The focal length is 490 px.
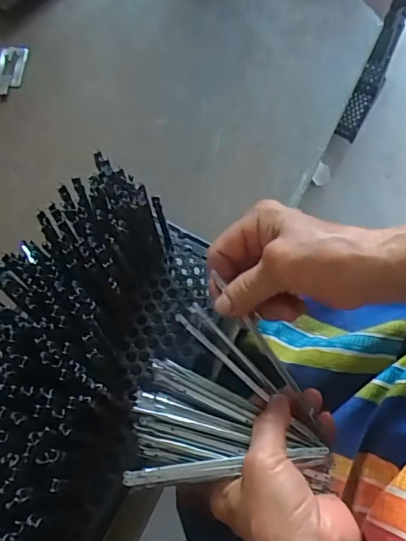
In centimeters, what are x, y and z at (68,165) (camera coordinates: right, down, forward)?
(-14.0, -11.0, 51.6)

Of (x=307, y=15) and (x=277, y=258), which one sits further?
(x=307, y=15)

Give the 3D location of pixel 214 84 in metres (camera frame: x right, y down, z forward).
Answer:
(0.013, -0.208, 0.552)

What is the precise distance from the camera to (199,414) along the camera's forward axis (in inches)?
13.38

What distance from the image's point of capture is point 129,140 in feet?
1.709

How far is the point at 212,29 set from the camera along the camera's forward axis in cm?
58.7

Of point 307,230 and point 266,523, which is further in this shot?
point 307,230

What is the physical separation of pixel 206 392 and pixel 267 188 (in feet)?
0.775

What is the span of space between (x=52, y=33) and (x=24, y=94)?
0.085m

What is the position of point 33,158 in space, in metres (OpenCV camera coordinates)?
(-0.179, -0.118, 0.525)

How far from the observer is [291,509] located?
0.276 metres

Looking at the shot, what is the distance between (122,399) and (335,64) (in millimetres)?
439

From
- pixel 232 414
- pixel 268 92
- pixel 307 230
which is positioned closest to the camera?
pixel 307 230

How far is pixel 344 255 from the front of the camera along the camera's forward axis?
11.56 inches

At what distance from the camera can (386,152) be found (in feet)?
3.812

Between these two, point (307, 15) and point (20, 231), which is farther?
point (307, 15)

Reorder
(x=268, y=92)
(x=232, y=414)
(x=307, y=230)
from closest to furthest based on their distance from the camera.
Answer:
(x=307, y=230) < (x=232, y=414) < (x=268, y=92)

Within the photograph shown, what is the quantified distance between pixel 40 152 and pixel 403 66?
1.056 meters

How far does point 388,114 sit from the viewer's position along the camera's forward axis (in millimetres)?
1185

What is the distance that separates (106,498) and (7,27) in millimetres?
517

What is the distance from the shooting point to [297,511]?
0.276 metres

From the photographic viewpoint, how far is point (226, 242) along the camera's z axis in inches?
13.24

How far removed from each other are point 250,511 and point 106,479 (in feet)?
0.348
